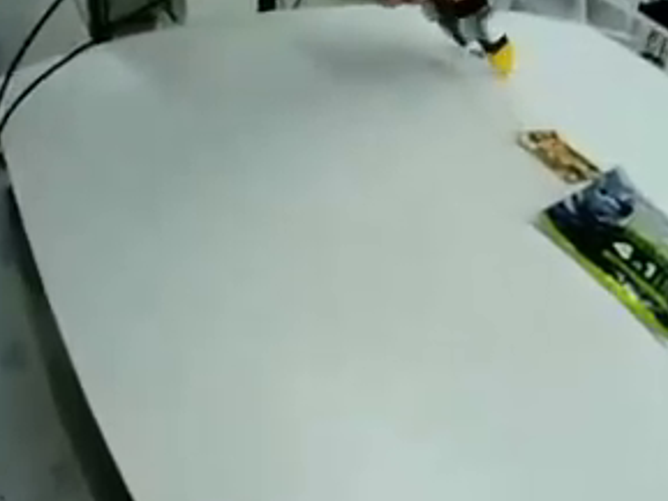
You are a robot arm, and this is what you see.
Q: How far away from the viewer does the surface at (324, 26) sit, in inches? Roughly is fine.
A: 21 in, roughly.
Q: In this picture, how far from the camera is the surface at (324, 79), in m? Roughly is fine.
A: I'd estimate 0.40 m.
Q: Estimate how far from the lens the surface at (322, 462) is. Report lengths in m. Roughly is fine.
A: I'd estimate 0.16 m.
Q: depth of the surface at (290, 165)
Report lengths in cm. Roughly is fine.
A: The surface at (290, 165) sits about 30 cm away.
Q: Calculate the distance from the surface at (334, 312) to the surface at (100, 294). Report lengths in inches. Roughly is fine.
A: Somewhere around 4 in.
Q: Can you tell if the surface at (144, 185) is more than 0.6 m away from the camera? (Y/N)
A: N.
